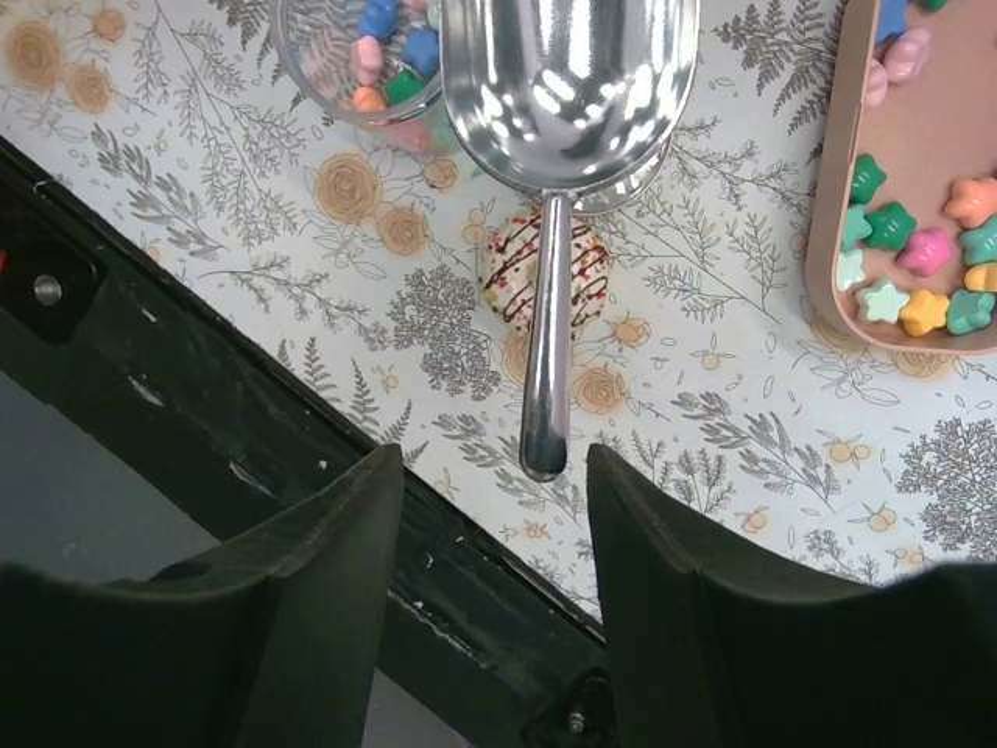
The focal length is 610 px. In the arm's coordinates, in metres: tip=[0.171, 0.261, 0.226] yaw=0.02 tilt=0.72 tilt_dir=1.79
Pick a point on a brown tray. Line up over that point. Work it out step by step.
Brown tray: at (929, 136)
Going straight down, the gripper lands at: (561, 352)
Offset right in the picture: about 0.180 m
Offset up in the picture: about 0.111 m
Picture right, in the arm's axes = (cos(yaw), sin(yaw)) = (cos(0.02), sin(0.02)) = (1.000, 0.020)
Picture up, in the arm's axes = (-sin(yaw), cos(yaw)) = (-0.020, 1.000)
Move = offset right * picture right + offset up * picture up = 0.180 * (1.000, 0.020) + 0.111 * (-0.020, 1.000) = (0.178, 0.115) m
New position = tip + move = (0.171, 0.261) + (0.178, 0.115) = (0.349, 0.376) m
Distance to move = sqrt(0.178^2 + 0.115^2) = 0.212 m
Lined up before the move (within 0.02 m)? 0.212 >= 0.02, so no
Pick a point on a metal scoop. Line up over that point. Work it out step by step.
Metal scoop: at (566, 92)
Going straight down, the gripper lands at: (561, 352)
Offset right in the picture: about 0.018 m
Offset up in the picture: about 0.082 m
Picture right, in the arm's axes = (cos(yaw), sin(yaw)) = (cos(0.02), sin(0.02)) = (1.000, 0.020)
Picture up, in the arm's axes = (-sin(yaw), cos(yaw)) = (-0.020, 1.000)
Move = offset right * picture right + offset up * picture up = 0.018 * (1.000, 0.020) + 0.082 * (-0.020, 1.000) = (0.016, 0.082) m
New position = tip + move = (0.171, 0.261) + (0.016, 0.082) = (0.187, 0.343) m
Distance to move = sqrt(0.016^2 + 0.082^2) = 0.084 m
Lined up before the move (within 0.02 m)? 0.084 >= 0.02, so no
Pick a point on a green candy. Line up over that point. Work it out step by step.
Green candy: at (866, 179)
Going straight down, the gripper lands at: (561, 352)
Offset right in the picture: about 0.149 m
Offset up in the picture: about 0.090 m
Picture right, in the arm's axes = (cos(yaw), sin(yaw)) = (cos(0.02), sin(0.02)) = (1.000, 0.020)
Picture up, in the arm's axes = (-sin(yaw), cos(yaw)) = (-0.020, 1.000)
Move = offset right * picture right + offset up * picture up = 0.149 * (1.000, 0.020) + 0.090 * (-0.020, 1.000) = (0.147, 0.093) m
New position = tip + move = (0.171, 0.261) + (0.147, 0.093) = (0.318, 0.354) m
Distance to move = sqrt(0.147^2 + 0.093^2) = 0.174 m
Lined up before the move (within 0.02 m)? 0.174 >= 0.02, so no
